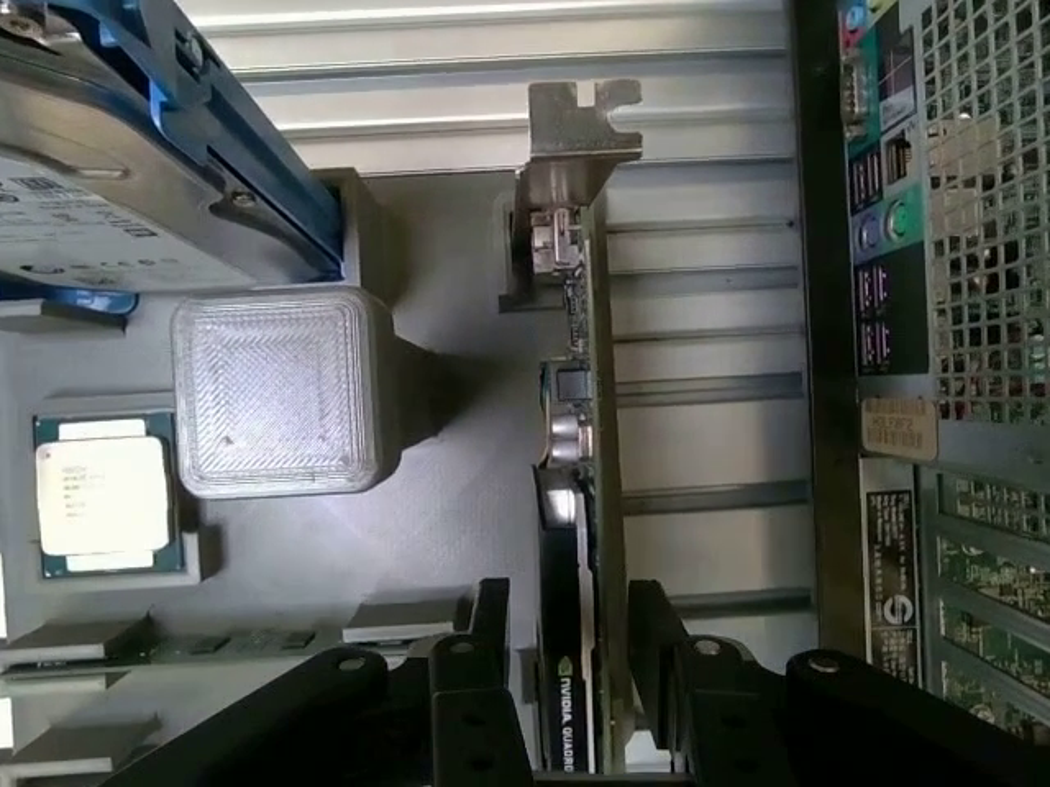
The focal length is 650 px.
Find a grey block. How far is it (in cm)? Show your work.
Pixel: (278, 395)
Edges: (284, 288), (297, 496)
Size in pixels = sqrt((297 - 284)^2 + (496 - 288)^2) = 208 px
Physical size ≈ 2.9 cm
Distance = focal length * physical size / size in pixels = 650 * 2.9 / 208 = 9.1 cm
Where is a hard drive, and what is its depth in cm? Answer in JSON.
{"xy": [100, 179], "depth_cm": 12.0}
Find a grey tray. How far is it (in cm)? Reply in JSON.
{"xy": [442, 507], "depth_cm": 22.7}
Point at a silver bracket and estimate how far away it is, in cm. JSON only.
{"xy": [576, 138], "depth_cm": 11.0}
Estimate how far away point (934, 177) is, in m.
0.171
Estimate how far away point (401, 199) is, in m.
0.226
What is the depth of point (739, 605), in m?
0.235
